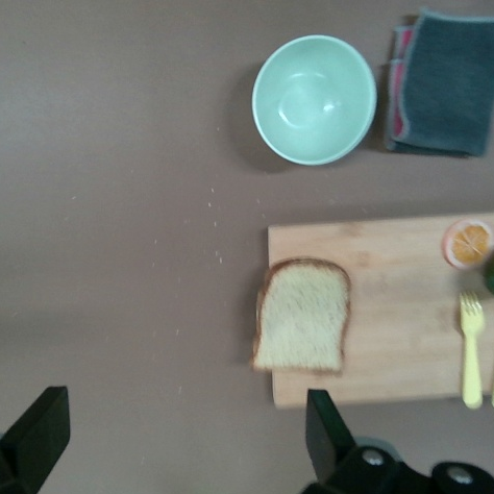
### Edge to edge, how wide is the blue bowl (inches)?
Side to side, the width of the blue bowl is about 4.7 in.

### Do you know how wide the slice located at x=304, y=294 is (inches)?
The slice located at x=304, y=294 measures 4.2 in across.

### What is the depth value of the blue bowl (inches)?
From the viewpoint of this photo, the blue bowl is 16.7 in away.

